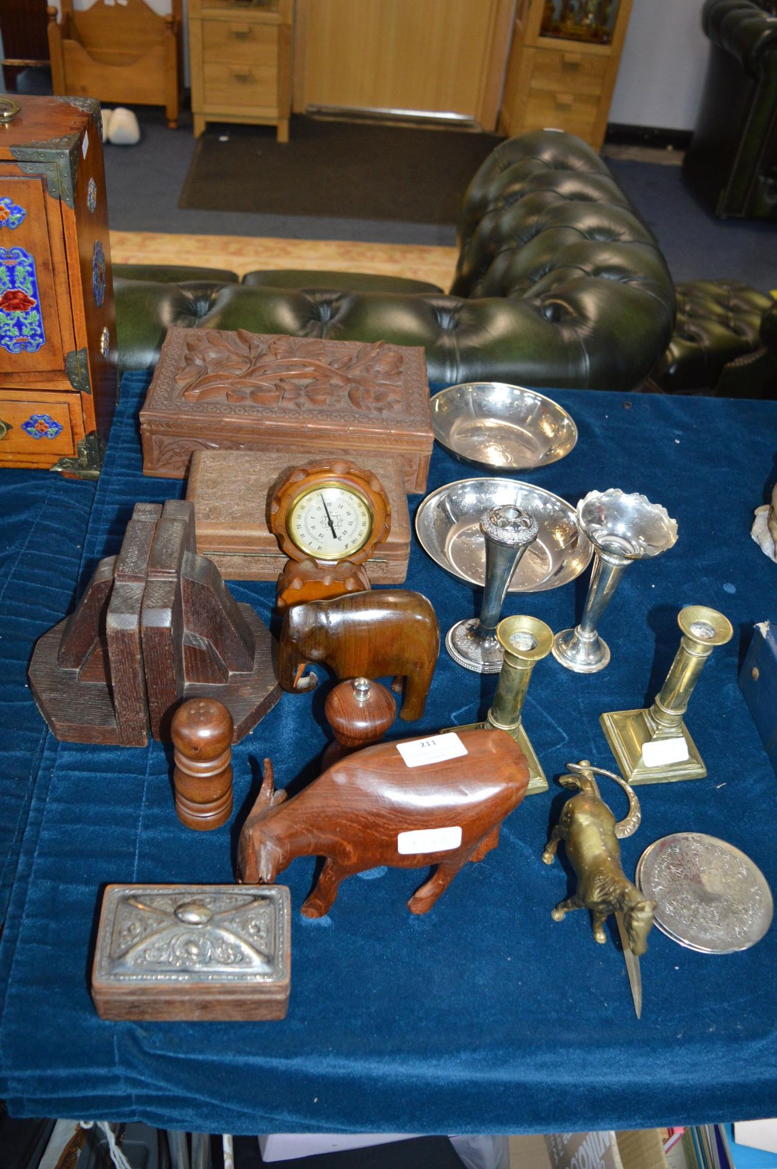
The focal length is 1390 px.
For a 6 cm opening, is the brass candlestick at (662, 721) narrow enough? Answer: Nope
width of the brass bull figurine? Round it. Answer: 7 cm
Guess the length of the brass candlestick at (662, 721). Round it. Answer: 15 cm
